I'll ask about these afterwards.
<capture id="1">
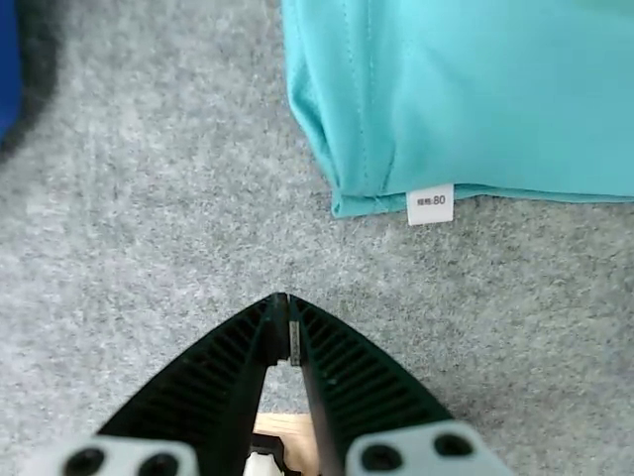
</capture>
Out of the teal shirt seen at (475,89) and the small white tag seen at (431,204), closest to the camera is the teal shirt.
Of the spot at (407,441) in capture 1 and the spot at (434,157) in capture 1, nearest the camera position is the spot at (407,441) in capture 1.
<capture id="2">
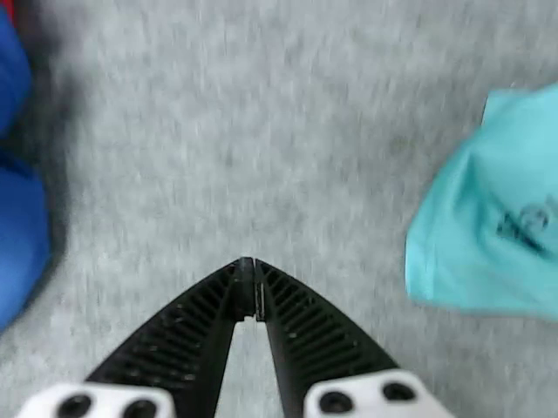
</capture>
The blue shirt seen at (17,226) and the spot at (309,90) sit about 17.3 cm from each other.
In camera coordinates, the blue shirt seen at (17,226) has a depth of 20.7 cm.
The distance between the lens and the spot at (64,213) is 23.5 cm.
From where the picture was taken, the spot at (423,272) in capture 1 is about 17.0 cm away.
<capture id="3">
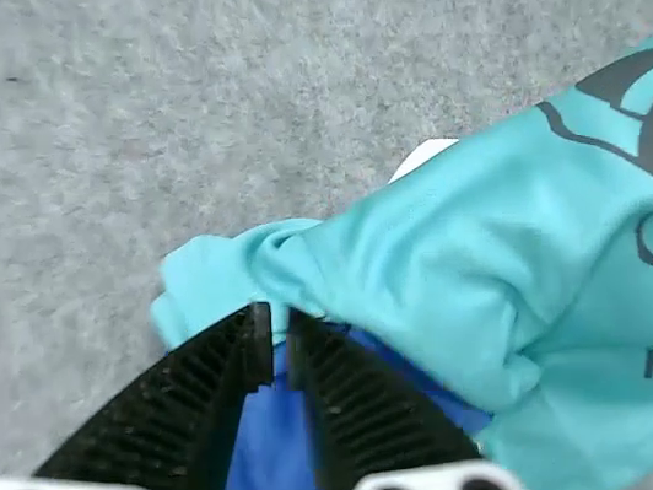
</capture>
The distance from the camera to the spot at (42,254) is 22.3 cm.
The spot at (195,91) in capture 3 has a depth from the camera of 24.2 cm.
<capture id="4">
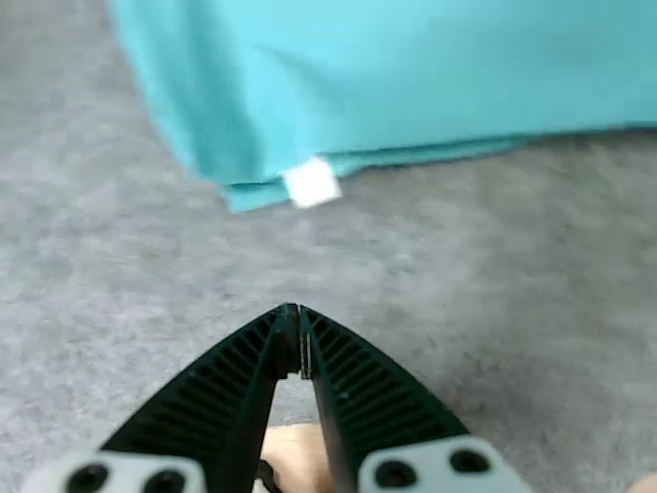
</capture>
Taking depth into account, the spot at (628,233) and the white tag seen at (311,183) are 12.2 cm apart.
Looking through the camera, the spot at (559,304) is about 18.6 cm away.
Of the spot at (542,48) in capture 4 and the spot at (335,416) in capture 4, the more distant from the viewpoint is the spot at (542,48) in capture 4.
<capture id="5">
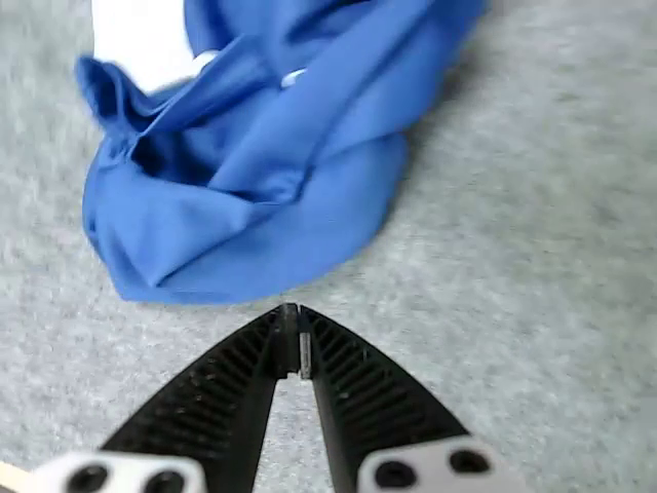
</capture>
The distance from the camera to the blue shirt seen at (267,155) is 20.8 cm.
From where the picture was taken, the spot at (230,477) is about 8.1 cm away.
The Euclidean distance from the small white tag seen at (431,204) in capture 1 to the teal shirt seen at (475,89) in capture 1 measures 3.9 cm.
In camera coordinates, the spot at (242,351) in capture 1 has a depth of 10.7 cm.
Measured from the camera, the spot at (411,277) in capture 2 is 22.1 cm away.
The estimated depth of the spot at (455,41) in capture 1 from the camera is 12.1 cm.
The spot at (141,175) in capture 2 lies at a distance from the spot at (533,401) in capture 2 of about 26.7 cm.
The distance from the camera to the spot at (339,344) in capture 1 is 10.8 cm.
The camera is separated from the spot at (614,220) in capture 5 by 22.6 cm.
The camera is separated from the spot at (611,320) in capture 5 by 23.3 cm.
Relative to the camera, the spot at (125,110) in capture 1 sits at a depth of 14.1 cm.
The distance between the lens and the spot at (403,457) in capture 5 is 7.5 cm.
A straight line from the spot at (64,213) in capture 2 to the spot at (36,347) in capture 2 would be 8.4 cm long.
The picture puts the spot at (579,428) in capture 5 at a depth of 24.2 cm.
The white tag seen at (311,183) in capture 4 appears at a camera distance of 15.4 cm.
